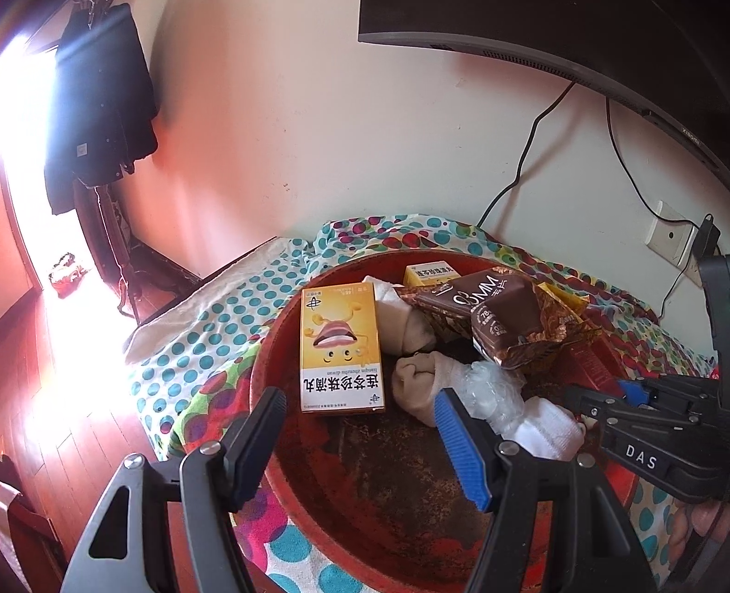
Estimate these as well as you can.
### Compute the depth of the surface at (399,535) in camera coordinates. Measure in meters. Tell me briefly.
It's 0.119m away.

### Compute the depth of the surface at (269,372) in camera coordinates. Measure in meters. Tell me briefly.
It's 0.168m away.

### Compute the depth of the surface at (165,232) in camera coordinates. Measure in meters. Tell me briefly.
It's 1.142m away.

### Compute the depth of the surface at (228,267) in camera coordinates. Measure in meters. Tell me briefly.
It's 0.581m away.

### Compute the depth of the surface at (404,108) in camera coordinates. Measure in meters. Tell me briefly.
It's 0.401m away.

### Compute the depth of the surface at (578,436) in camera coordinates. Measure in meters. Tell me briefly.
It's 0.126m away.

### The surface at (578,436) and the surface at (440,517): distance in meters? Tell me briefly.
Somewhere around 0.102m.

